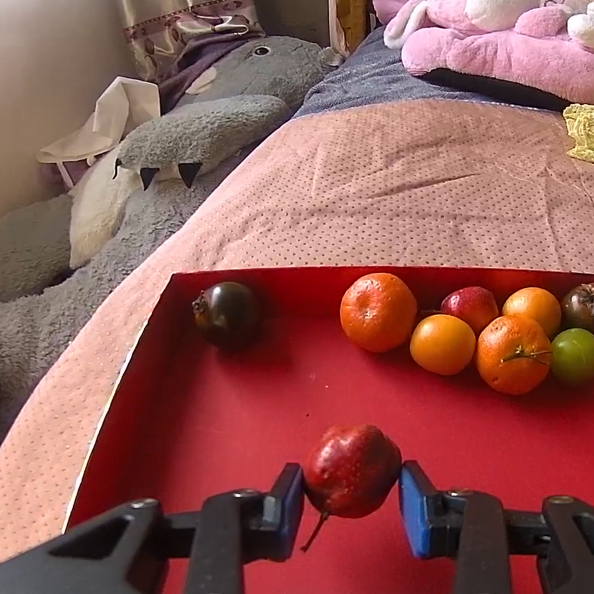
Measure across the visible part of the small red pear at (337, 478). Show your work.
Real size ≈ 2.7 cm
Endpoints: (317, 443), (361, 518)
Size in the image = √((361 - 317)² + (518 - 443)²) = 87 px
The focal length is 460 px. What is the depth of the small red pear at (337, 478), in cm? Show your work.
Depth = focal length · real size / size in the image = 460 · 2.7 / 87 = 14.3 cm
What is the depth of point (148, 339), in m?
0.23
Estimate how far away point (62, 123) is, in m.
0.98
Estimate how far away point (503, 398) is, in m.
0.23
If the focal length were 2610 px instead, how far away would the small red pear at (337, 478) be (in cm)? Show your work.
Depth = focal length · real size / size in the image = 2610 · 2.7 / 87 = 81.0 cm
